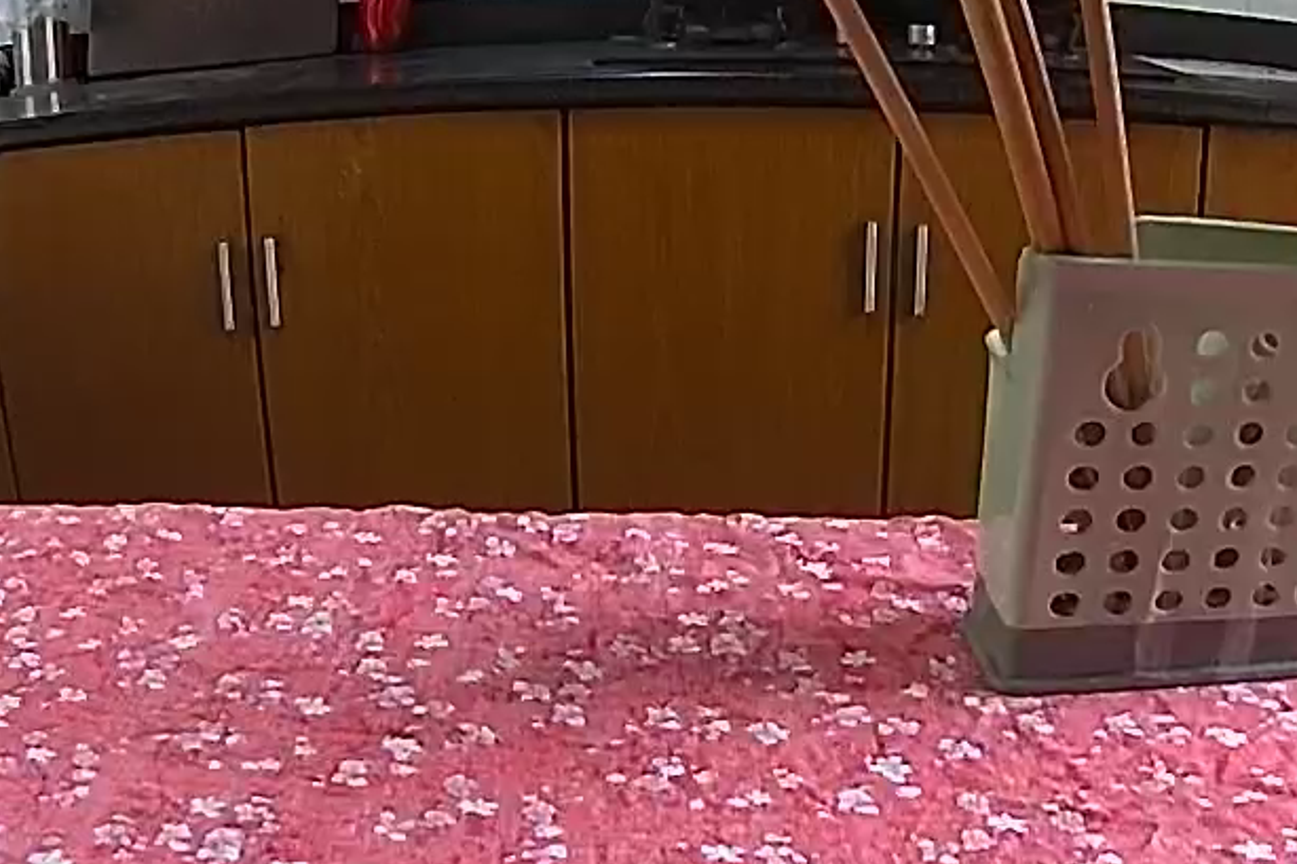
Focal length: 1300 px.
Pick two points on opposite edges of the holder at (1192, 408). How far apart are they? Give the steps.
Real size ≈ 15.4 cm
Opposite edges: (1172, 680), (1213, 221)
Size in the image = √((1213 - 1172)² + (680 - 221)²) = 461 px
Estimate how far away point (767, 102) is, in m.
1.407
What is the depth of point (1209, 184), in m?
1.469
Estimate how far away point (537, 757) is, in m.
0.375
